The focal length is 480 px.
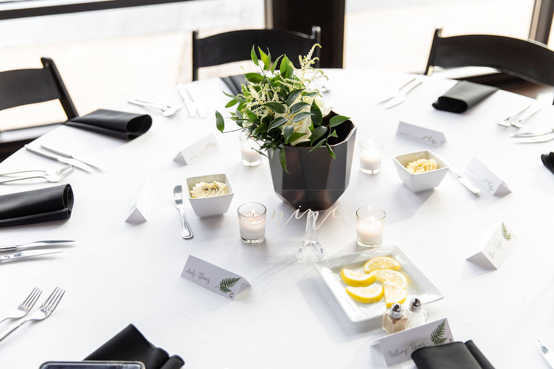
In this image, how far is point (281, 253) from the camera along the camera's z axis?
1.07m

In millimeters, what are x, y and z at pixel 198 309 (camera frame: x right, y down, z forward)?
(-151, 242, 924)

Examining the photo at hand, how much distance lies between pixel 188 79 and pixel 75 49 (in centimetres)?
98

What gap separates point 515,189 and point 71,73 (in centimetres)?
346

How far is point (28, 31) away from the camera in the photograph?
3002mm

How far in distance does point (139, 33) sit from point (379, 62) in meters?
1.88

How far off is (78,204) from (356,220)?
721 mm

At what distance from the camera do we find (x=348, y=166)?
117 cm

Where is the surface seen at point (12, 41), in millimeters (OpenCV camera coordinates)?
(-1696, -920, 3066)

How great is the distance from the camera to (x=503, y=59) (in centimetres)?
200

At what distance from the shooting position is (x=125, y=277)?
1.01 meters

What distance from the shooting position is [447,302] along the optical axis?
3.02ft

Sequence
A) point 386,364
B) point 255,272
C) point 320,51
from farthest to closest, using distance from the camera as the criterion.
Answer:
point 320,51
point 255,272
point 386,364

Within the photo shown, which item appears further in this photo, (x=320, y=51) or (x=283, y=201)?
(x=320, y=51)

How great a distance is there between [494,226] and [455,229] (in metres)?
0.08

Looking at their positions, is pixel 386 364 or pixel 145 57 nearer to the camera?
pixel 386 364

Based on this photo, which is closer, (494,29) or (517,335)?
(517,335)

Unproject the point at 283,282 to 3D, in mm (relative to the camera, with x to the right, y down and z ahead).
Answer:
(13, 202, 981)

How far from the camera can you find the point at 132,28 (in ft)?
11.2

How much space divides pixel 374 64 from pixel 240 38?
198 centimetres

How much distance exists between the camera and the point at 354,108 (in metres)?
1.69

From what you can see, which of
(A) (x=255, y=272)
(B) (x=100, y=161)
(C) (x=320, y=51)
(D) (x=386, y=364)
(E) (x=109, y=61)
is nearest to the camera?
(D) (x=386, y=364)

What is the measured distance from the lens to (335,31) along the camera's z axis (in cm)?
293
